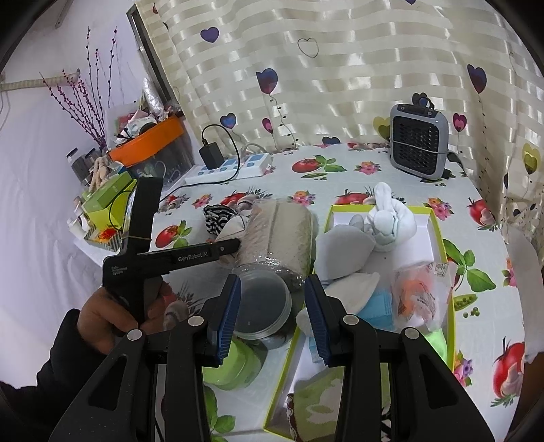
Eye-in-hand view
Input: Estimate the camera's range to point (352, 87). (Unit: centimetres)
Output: 37 centimeters
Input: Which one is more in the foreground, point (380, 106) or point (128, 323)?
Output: Point (128, 323)
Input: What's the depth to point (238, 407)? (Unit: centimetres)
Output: 16 centimeters
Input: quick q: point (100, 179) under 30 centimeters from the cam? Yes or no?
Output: No
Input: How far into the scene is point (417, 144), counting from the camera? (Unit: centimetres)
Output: 28 centimeters
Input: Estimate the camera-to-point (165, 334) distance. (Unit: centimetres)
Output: 7 centimeters
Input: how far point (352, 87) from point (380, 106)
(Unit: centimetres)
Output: 8 centimeters
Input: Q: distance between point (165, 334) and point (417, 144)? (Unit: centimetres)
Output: 41 centimeters
